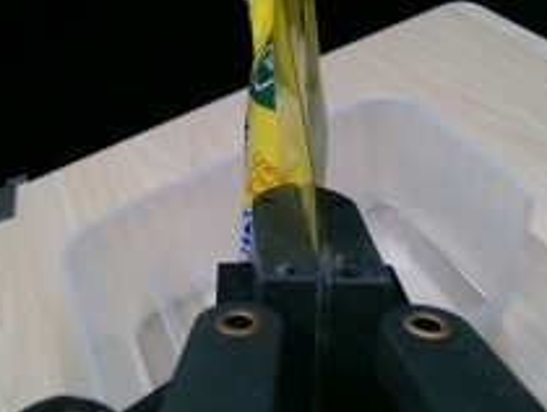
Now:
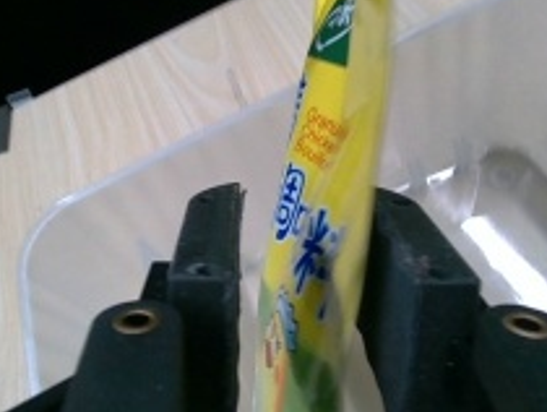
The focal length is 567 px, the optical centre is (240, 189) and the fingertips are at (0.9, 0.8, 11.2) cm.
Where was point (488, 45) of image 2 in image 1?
[361, 133]
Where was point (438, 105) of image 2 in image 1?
[334, 171]
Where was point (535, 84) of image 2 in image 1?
[392, 157]
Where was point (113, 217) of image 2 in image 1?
[122, 240]
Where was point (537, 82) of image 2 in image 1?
[393, 156]
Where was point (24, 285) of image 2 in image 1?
[64, 287]
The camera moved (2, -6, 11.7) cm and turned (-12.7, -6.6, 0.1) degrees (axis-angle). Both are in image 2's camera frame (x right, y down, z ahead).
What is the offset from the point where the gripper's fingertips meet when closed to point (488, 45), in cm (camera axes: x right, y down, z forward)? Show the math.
Match in image 1: (361, 133)
Lens distortion: small
Without the rotation = (361, 133) rotated by (12.7, 6.6, -0.1) degrees = (439, -4)
Shift in x = 439 − 488 = -49 px
Pixels from centre = 439 − 240 = 199 px
Depth = (focal length × move right − pixels from centre × move ahead) ÷ shift = (567 × 2 − 199 × 11.7) ÷ (-49) = (1134 − 2328.3) ÷ (-49) = -1194.3 ÷ (-49) = 24.4 cm
Right of the camera = (x − centre x) × depth ÷ focal length = (488 − 240) × 24.4 ÷ 567 = 10.7 cm
Down from the camera = (y − centre y) × depth ÷ focal length = (45 − 189) × 24.4 ÷ 567 = -6.2 cm
Offset = (right, down, depth) − fingertips = (10.7, -6.2, 24.4) − (0.9, 0.8, 11.2) = (9.8, -7.0, 13.2) cm
Between the fingers? no
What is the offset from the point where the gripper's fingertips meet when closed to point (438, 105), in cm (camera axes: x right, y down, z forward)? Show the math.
Match in image 1: (334, 171)
Lens distortion: small
Without the rotation = (334, 171) rotated by (12.7, 6.6, -0.1) degrees = (407, 40)
Shift in y = 40 − 105 = -65 px
Pixels from centre = 40 − 189 = -149 px
Depth = (focal length × move down − pixels from centre × move ahead) ÷ shift = (567 × (-6) − (-149) × 11.7) ÷ (-65) = (-3402 − (-1743.3)) ÷ (-65) = -1658.7 ÷ (-65) = 25.5 cm
Right of the camera = (x − centre x) × depth ÷ focal length = (438 − 240) × 25.5 ÷ 567 = 8.9 cm
Down from the camera = (y − centre y) × depth ÷ focal length = (105 − 189) × 25.5 ÷ 567 = -3.8 cm
Offset = (right, down, depth) − fingertips = (8.9, -3.8, 25.5) − (0.9, 0.8, 11.2) = (8.0, -4.6, 14.3) cm
Between the fingers? no
